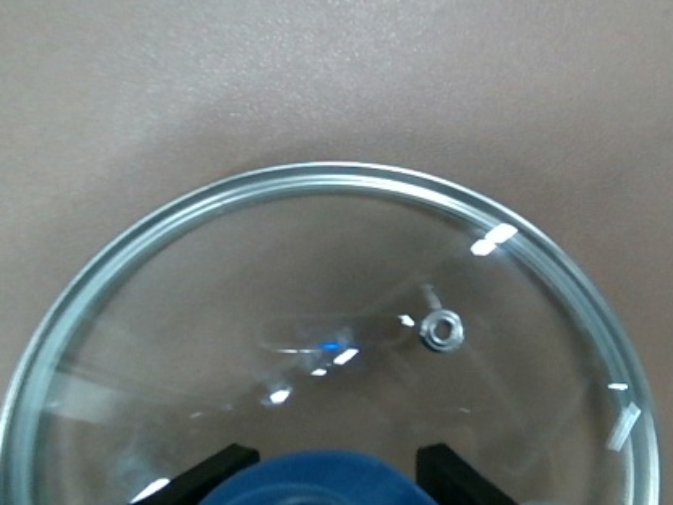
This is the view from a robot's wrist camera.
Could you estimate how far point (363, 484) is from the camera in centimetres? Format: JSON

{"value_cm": 12.8}

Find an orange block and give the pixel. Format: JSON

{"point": null}

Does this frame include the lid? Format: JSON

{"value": true}

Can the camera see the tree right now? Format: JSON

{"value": false}

